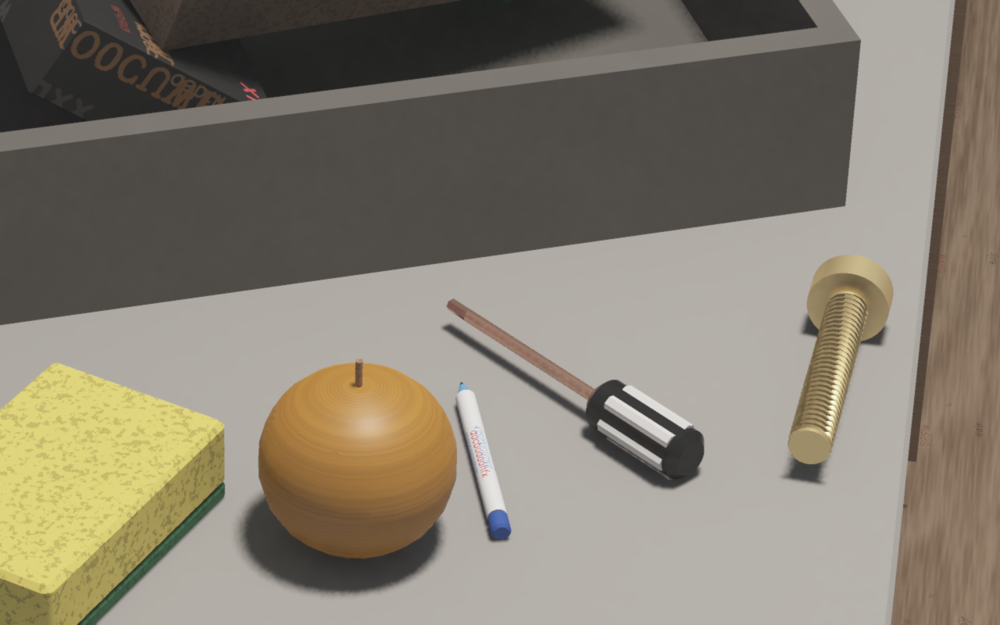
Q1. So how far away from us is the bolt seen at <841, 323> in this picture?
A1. approximately 4.8 feet

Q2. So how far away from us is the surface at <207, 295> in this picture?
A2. approximately 4.9 feet

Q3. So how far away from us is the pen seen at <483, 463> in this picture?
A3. approximately 4.6 feet

